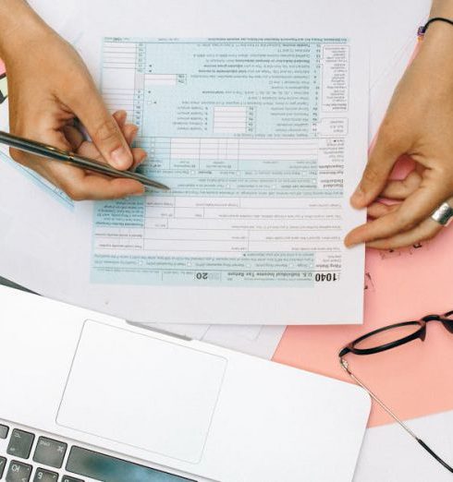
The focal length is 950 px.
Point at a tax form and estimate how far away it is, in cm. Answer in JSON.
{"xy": [236, 168], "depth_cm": 76.3}
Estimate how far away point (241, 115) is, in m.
0.761
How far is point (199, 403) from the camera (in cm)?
75.4
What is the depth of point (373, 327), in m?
0.768
